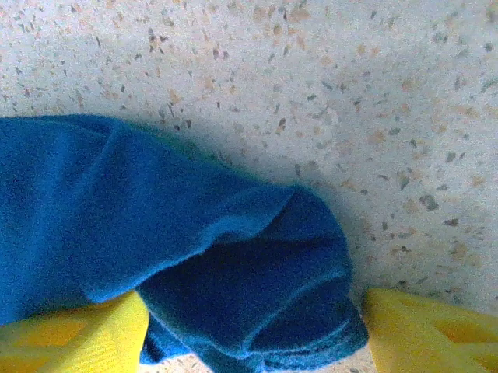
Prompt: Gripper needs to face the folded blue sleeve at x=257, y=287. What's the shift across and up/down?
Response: right by 1 millimetre, up by 11 millimetres

